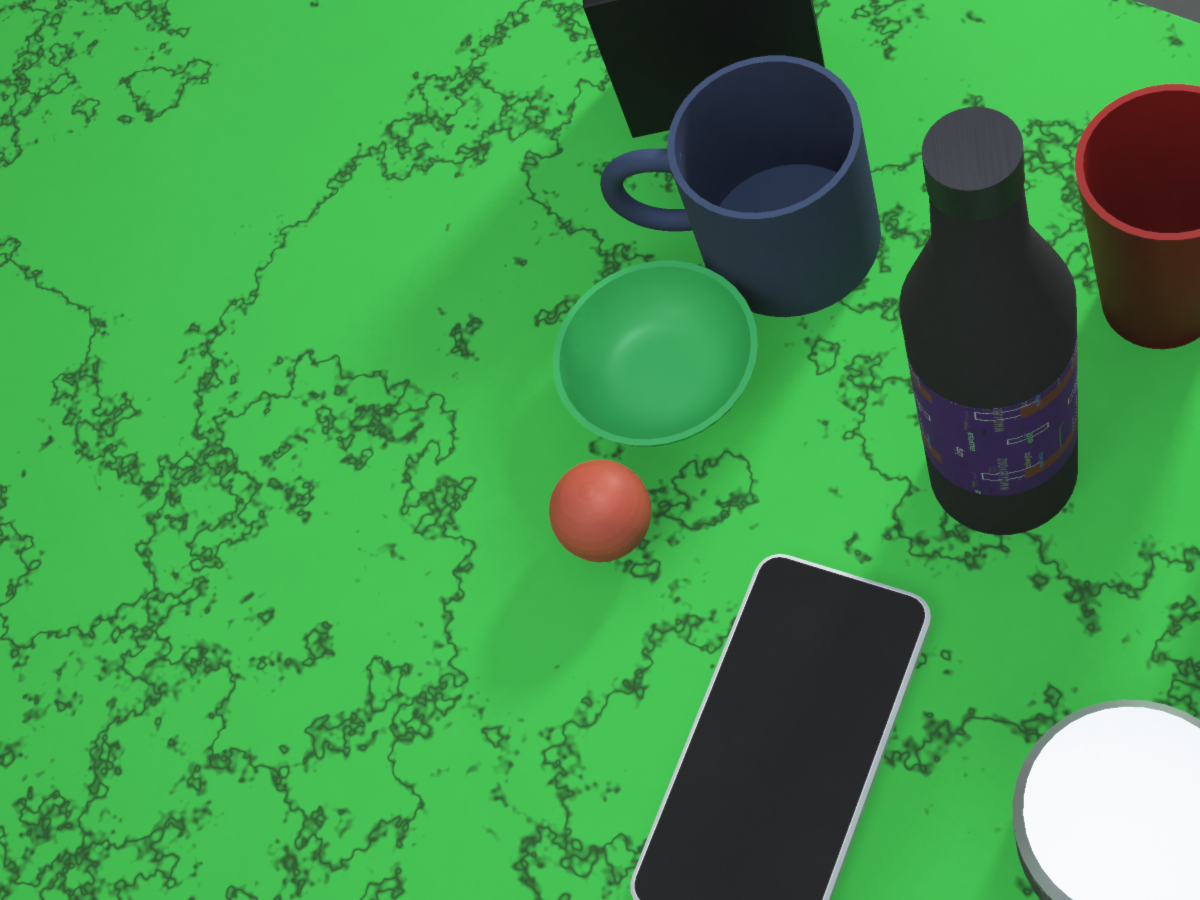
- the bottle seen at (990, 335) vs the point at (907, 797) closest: the bottle seen at (990, 335)
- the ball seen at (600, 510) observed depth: 738 mm
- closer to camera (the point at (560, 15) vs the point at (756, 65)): the point at (756, 65)
